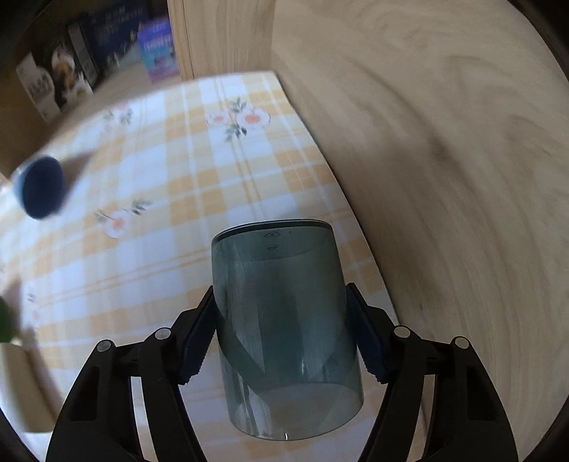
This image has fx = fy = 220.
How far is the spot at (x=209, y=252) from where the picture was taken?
6.4 inches or so.
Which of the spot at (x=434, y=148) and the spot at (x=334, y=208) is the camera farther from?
The spot at (x=334, y=208) is the more distant one.
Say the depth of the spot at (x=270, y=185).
That's 7.4 inches.
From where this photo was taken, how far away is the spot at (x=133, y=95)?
The spot at (x=133, y=95) sits about 10.4 inches away.
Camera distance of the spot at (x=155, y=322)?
The depth is 5.4 inches.
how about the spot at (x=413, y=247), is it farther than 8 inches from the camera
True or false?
false
